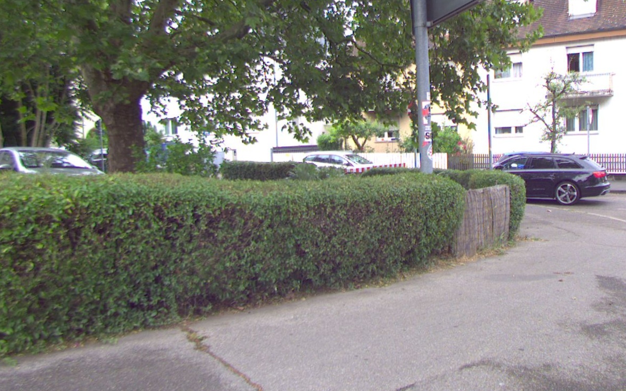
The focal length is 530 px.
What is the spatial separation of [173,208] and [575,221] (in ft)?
27.8

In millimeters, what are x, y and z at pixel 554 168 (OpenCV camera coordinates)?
(6995, -729, 14621)

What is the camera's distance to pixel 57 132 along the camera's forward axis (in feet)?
80.0

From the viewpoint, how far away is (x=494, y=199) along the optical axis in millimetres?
7193

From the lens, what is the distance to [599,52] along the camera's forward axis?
23653 mm

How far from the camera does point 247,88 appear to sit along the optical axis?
12220mm

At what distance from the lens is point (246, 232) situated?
15.3 feet

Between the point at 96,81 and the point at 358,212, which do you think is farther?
the point at 96,81

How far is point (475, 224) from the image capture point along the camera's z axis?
22.4 ft

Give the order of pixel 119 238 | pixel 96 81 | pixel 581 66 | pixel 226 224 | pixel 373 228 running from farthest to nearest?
1. pixel 581 66
2. pixel 96 81
3. pixel 373 228
4. pixel 226 224
5. pixel 119 238

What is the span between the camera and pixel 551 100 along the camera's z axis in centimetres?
2217

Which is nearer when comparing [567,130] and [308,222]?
[308,222]

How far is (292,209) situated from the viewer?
4.70m

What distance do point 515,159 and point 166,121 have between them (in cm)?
1060

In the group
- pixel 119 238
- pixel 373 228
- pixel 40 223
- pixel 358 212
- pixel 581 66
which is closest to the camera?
pixel 40 223

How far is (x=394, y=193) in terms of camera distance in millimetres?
5259

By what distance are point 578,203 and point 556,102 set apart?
12.6 metres

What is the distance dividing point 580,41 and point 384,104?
18.4 metres

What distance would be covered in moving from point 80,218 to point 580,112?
2296 centimetres

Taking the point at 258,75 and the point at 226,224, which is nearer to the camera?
the point at 226,224

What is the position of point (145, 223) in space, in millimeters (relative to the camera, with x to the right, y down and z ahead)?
(-1209, 193, 4109)

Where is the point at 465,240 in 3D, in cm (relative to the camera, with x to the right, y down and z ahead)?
(196, 56, 667)

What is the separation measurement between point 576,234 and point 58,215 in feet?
25.2
